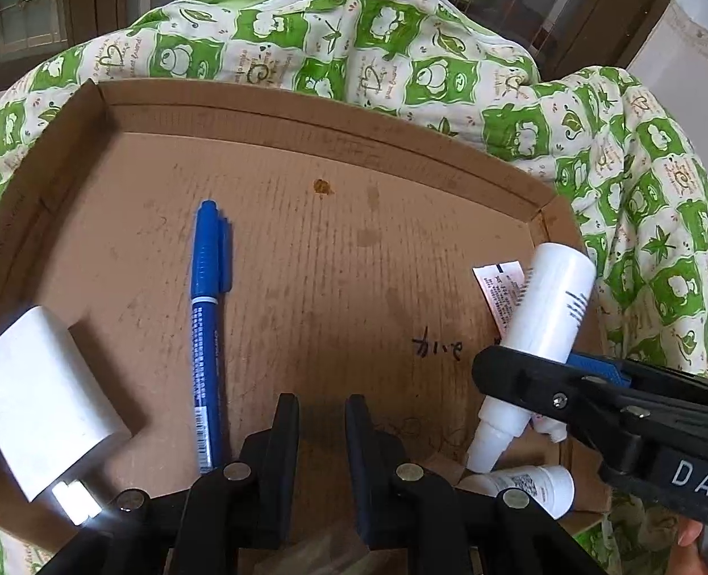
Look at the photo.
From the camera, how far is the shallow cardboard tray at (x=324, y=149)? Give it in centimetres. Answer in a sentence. Its depth is about 19.0 cm.
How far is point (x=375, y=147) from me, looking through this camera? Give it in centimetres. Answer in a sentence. I'd say 19.0 cm.
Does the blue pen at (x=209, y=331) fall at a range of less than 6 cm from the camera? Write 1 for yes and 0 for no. 0
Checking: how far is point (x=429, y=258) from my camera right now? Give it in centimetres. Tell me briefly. 18.4 cm from the camera.
